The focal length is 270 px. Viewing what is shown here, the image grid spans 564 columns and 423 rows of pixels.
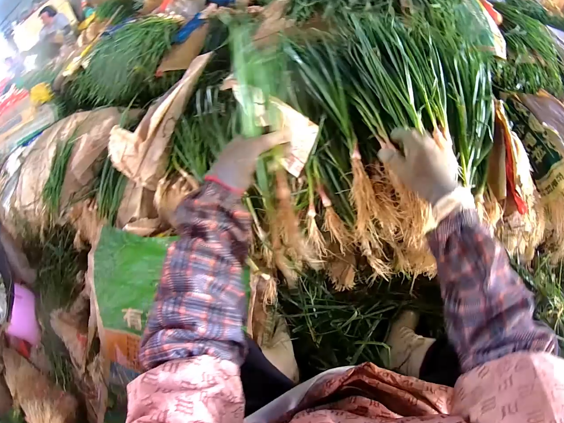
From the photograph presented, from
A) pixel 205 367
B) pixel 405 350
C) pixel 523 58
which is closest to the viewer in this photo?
pixel 205 367

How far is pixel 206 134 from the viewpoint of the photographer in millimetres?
731

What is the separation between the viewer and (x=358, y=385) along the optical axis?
34.8 centimetres

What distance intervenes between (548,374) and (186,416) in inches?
13.67

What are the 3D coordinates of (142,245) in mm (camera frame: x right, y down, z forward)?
(-368, 83, 644)

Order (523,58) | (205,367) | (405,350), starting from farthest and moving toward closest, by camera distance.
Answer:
1. (523,58)
2. (405,350)
3. (205,367)

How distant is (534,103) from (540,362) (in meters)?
1.019

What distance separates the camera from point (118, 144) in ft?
1.988

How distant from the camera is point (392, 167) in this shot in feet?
1.129

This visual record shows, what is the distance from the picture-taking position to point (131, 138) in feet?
2.190

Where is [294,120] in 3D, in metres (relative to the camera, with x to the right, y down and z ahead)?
(0.022, -0.192, 0.556)

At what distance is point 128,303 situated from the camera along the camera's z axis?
70.5cm

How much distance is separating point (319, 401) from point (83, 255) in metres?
0.995

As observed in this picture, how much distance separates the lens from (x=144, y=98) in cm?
112.8

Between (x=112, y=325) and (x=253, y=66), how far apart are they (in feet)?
2.681

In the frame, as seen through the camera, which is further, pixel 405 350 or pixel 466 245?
pixel 405 350

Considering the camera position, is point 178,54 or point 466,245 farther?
point 178,54

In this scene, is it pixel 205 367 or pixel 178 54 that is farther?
pixel 178 54

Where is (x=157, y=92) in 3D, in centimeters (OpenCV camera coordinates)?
(-62.2, -56.7, 114.0)

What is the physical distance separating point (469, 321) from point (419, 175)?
7.71 inches

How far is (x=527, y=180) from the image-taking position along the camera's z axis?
19.77 inches

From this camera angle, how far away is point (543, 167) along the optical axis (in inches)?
22.84

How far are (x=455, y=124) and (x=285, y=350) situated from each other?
687mm
